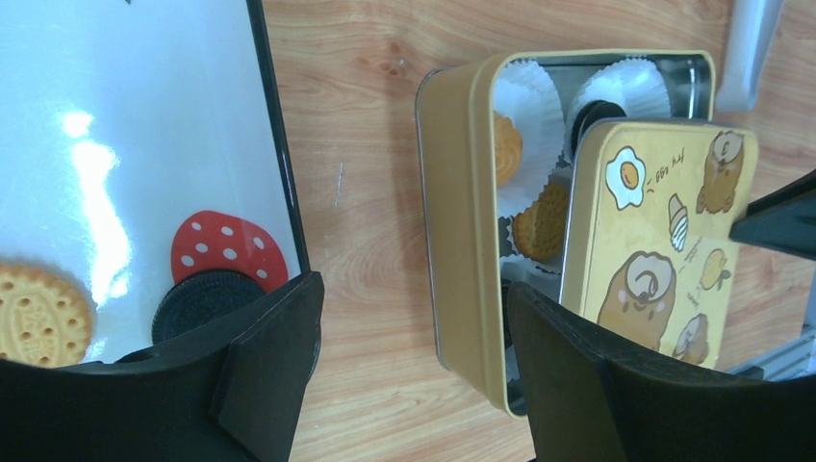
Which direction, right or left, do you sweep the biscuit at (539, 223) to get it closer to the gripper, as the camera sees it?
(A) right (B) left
(B) left

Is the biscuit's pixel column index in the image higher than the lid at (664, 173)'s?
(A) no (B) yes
(A) no

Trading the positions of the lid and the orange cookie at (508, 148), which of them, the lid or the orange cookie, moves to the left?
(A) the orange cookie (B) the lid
(B) the lid

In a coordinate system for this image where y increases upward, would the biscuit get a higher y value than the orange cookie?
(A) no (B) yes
(A) no

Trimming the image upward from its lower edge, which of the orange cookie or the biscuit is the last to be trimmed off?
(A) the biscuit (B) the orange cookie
(B) the orange cookie

